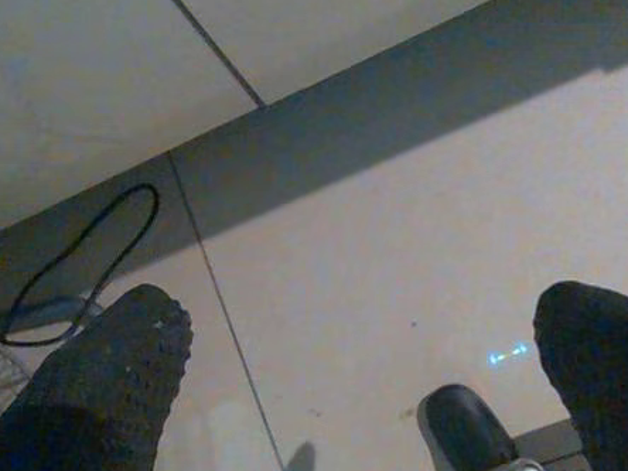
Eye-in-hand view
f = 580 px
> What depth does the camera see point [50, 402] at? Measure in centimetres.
Roughly 6.6 centimetres
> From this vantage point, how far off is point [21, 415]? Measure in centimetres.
Roughly 6.5 centimetres
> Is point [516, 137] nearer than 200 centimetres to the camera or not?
Yes
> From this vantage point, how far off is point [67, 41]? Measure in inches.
Roughly 16.3 inches
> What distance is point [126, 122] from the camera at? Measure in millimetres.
Roughly 556 millimetres
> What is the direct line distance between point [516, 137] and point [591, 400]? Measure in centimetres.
Roughly 62.0 centimetres
